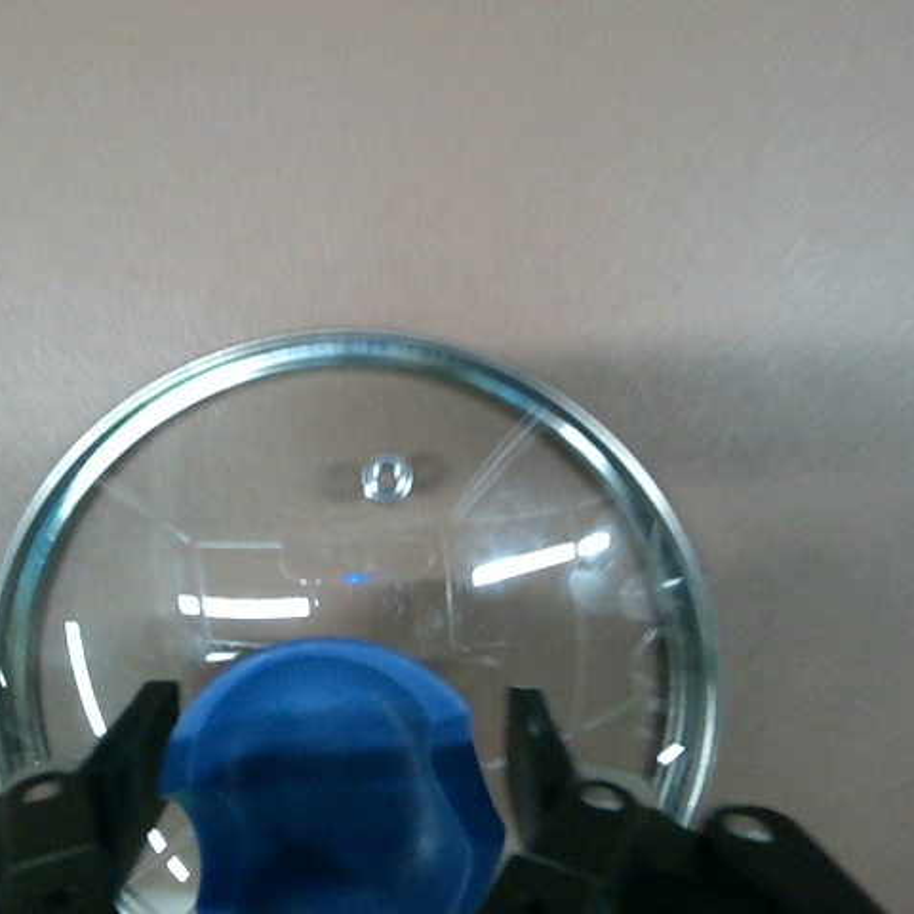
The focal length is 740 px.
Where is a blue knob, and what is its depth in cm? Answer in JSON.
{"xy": [320, 770], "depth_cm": 12.7}
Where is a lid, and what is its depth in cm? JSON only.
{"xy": [397, 494], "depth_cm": 17.7}
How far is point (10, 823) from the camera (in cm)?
10.4
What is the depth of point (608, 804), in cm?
11.0
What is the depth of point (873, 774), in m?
0.183
